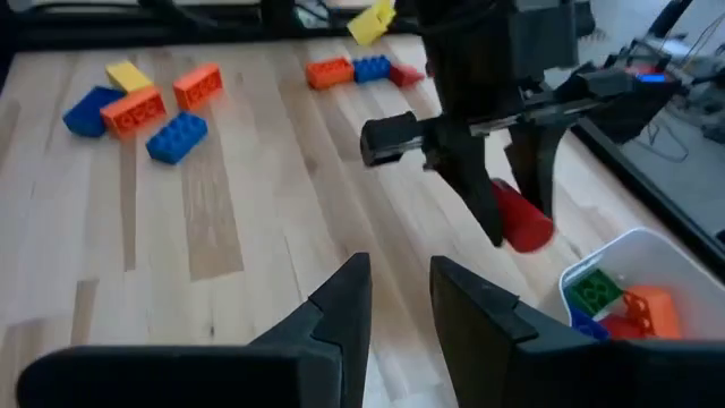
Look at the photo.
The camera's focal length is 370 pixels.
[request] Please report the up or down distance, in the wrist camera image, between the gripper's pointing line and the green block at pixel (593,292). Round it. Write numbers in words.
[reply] Fourteen centimetres down
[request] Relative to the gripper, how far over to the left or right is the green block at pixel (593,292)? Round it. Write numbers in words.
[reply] Twenty centimetres right
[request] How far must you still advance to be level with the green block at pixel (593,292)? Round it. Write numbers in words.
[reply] Twenty centimetres
